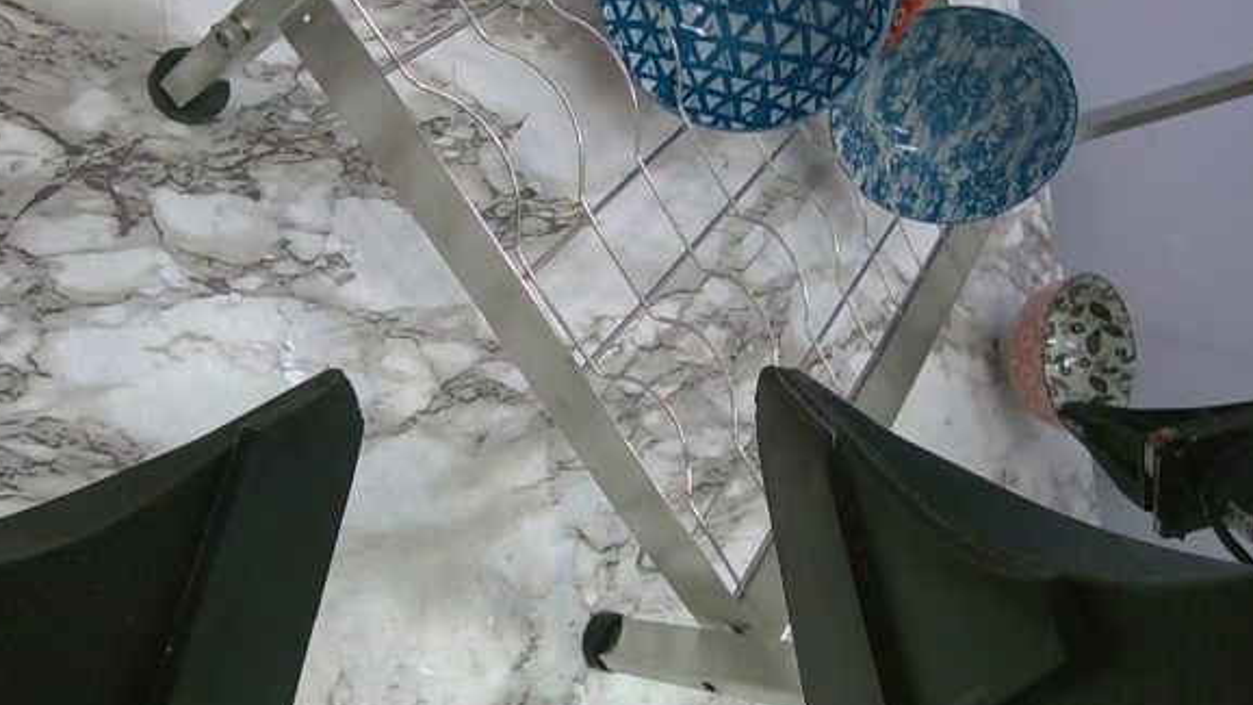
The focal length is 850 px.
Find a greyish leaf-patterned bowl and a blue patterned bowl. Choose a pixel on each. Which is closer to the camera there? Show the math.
Greyish leaf-patterned bowl: pixel (1069, 350), depth ≈ 59.8 cm
Blue patterned bowl: pixel (959, 126), depth ≈ 46.2 cm
Comparison: 46.2 < 59.8
Closer to the camera: blue patterned bowl
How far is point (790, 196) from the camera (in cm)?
48.7
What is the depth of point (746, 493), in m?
0.42
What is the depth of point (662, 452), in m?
0.39
